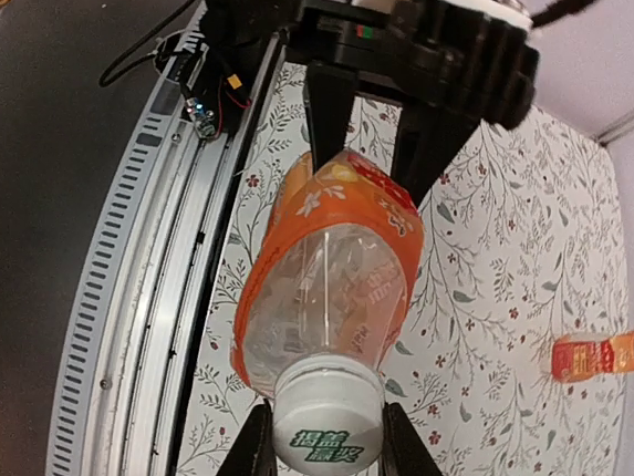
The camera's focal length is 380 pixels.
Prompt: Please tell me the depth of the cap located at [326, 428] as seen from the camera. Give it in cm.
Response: ~8.1 centimeters

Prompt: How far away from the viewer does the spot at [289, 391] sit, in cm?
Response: ~8.6 centimeters

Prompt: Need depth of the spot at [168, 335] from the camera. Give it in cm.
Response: ~34.4 centimeters

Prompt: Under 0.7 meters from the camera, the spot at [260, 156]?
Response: Yes

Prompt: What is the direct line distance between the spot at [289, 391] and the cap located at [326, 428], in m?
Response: ~0.013 meters

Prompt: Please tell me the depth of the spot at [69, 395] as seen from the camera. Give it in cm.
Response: ~29.9 centimeters

